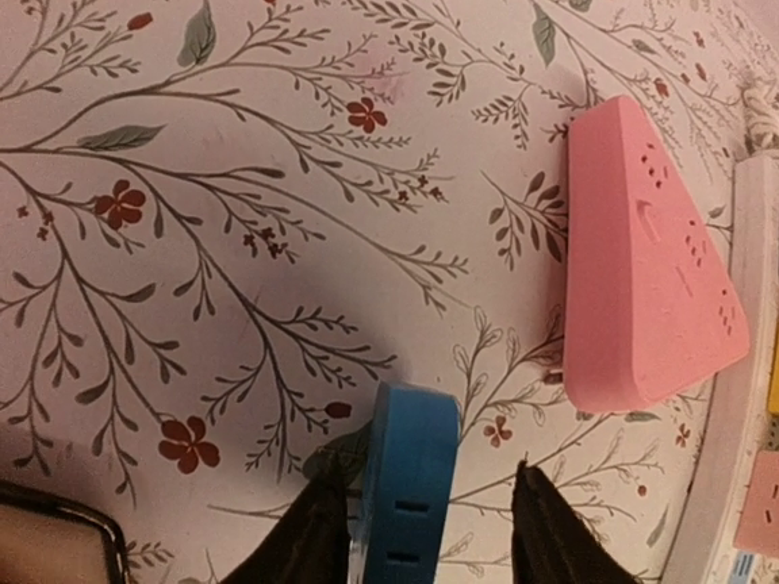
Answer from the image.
fingertips to the pink socket block at (656, 321) under 2 in? (yes/no) Answer: No.
